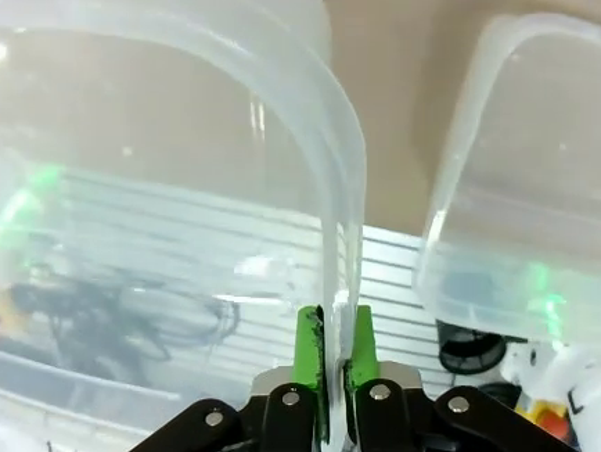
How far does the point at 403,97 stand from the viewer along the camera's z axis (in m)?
0.338

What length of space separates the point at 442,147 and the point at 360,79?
80mm

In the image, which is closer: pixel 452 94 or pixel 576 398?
pixel 452 94

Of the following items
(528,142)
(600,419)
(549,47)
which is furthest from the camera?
(600,419)

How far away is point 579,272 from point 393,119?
23.1cm

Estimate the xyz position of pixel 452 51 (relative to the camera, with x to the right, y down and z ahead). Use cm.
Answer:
(10.1, -11.7, 31.4)

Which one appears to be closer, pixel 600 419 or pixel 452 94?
pixel 452 94

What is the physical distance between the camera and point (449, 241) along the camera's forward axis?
0.404 m

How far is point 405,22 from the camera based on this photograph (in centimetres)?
30.7

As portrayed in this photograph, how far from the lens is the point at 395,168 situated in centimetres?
37.1

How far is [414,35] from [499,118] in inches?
3.44

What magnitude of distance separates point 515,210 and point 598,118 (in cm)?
10.1

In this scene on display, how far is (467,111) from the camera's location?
334 millimetres

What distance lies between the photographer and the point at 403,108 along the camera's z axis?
0.343m

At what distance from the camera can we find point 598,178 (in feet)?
1.157

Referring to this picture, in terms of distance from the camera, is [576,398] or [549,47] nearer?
[549,47]

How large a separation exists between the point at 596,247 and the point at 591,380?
178mm

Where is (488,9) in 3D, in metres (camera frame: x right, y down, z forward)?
(0.122, -0.143, 0.293)

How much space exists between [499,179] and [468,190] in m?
0.026

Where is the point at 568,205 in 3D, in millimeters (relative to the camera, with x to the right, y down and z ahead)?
(219, -16, 370)

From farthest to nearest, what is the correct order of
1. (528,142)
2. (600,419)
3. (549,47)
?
(600,419), (528,142), (549,47)

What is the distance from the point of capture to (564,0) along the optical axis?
0.918 ft

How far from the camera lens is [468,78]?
1.059 ft
